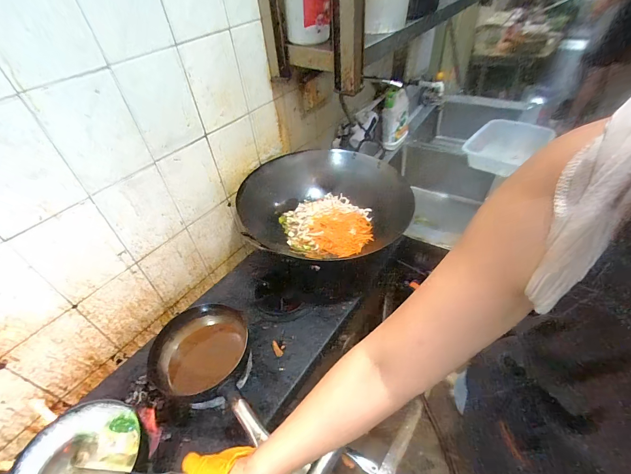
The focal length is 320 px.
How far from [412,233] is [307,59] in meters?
0.602

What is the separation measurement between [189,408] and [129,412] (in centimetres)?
12.1

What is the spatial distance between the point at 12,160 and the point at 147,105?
0.257 m

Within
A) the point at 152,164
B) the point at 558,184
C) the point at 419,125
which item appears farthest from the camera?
the point at 419,125

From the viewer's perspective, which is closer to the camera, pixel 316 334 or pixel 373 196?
pixel 316 334

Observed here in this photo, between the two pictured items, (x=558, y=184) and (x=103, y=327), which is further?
(x=103, y=327)

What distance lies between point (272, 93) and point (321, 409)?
3.005 feet

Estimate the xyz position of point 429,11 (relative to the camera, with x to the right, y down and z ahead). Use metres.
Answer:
(0.390, -0.770, 1.076)

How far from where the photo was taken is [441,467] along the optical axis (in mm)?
1273

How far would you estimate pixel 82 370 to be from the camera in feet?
2.584

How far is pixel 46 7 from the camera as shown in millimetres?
496

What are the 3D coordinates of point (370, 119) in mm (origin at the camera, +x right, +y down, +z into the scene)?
(230, -492, 1324)

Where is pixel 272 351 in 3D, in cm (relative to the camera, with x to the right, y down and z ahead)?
(-10.3, 27.0, 74.2)

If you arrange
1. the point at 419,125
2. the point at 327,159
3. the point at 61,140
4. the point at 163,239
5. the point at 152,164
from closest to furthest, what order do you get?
1. the point at 61,140
2. the point at 152,164
3. the point at 163,239
4. the point at 327,159
5. the point at 419,125

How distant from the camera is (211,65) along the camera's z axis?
781mm

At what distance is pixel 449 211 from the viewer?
5.275ft

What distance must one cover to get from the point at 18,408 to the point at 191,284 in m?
0.455

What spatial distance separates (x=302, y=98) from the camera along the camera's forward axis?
42.35 inches

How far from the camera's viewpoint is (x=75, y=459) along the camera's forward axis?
20.90 inches

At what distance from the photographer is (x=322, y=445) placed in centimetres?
37.4

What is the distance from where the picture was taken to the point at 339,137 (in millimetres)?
1391

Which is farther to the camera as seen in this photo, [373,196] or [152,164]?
[373,196]

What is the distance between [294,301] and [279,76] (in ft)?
2.193
